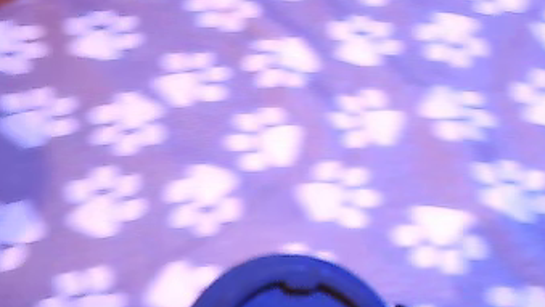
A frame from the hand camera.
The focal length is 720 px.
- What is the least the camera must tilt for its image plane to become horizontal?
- 31 deg.
